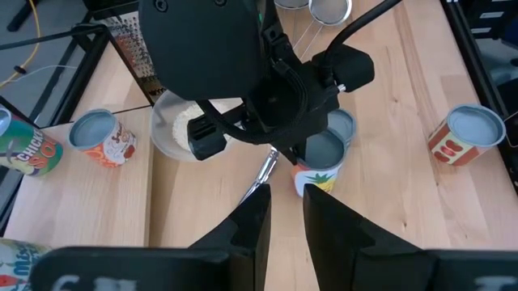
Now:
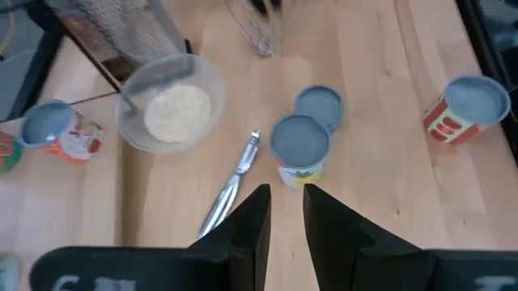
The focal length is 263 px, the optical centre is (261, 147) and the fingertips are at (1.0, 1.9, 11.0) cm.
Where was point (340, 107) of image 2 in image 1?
[352, 127]
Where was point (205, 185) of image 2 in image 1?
[226, 193]
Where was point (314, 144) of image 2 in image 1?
[330, 150]
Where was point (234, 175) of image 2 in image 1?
[253, 185]
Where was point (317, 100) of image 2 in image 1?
[332, 119]
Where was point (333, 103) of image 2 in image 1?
[346, 123]
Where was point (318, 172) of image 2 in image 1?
[332, 181]
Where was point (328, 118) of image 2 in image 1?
[342, 134]
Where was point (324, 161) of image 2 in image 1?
[339, 171]
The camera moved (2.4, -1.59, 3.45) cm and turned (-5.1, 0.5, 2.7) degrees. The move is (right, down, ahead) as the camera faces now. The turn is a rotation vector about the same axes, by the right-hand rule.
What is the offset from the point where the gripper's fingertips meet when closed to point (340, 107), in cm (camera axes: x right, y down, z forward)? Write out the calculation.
Match in image 1: (352, 127)
Lens distortion: small
Corrected for the turn = (352, 127) rotated by (5.1, -0.5, -2.7) degrees = (349, 99)
Shift in x = 349 − 340 = 9 px, too small to triangulate
Estimated depth ≈ 33.8 cm
Right of the camera = (x − centre x) × depth / focal length = (340 − 261) × 33.8 / 263 = 10.2 cm
Down from the camera = (y − centre y) × depth / focal length = (107 − 147) × 33.8 / 263 = -5.1 cm
From the fingertips = (right, down, depth) − fingertips = (10.2, -5.1, 33.8) − (1.0, 1.9, 11.0) = (9.2, -7.0, 22.8) cm
Between the fingers? no
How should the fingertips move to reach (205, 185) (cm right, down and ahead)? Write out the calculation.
Match in image 1: (226, 193)
Lens distortion: small
Corrected for the turn = (226, 193) rotated by (5.1, -0.5, -2.7) degrees = (226, 171)
Shift in x = 226 − 205 = 21 px
Pixels from centre = 226 − 261 = -35 px
Depth = (focal length × move right − pixels from centre × move ahead) / shift = (263 × 2.4 − (-35) × 3.45) / 21 = (631.2 − (-120.75)) / 21 = 751.95 / 21 = 35.8 cm
Right of the camera = (x − centre x) × depth / focal length = (205 − 261) × 35.8 / 263 = -7.6 cm
Down from the camera = (y − centre y) × depth / focal length = (185 − 147) × 35.8 / 263 = 5.2 cm
From the fingertips = (right, down, depth) − fingertips = (-7.6, 5.2, 35.8) − (1.0, 1.9, 11.0) = (-8.6, 3.3, 24.8) cm
Between the fingers? no
